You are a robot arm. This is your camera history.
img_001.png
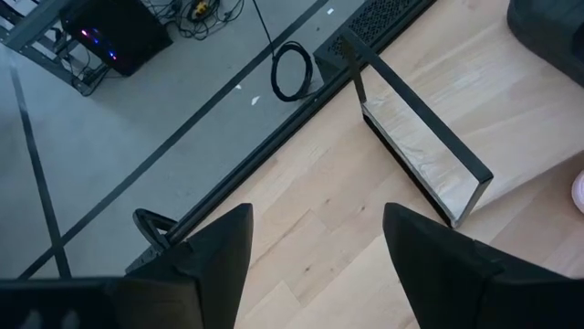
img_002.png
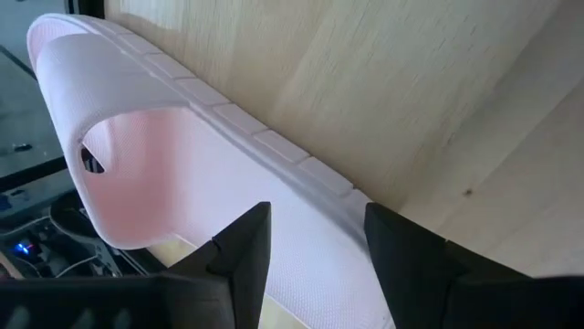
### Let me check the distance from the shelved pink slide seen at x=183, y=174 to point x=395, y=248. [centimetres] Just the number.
18.7

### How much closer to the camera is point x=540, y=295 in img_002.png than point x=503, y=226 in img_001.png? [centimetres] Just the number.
30.6

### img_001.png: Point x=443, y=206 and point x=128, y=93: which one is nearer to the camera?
point x=443, y=206

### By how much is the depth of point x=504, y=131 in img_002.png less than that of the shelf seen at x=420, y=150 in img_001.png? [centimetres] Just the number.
23.7

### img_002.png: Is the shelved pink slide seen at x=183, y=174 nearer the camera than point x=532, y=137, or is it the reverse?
point x=532, y=137

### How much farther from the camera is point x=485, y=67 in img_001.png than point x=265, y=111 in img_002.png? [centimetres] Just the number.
19.2

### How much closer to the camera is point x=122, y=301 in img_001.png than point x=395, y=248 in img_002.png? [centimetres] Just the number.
4.5

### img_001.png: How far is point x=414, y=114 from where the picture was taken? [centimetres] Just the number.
39.3

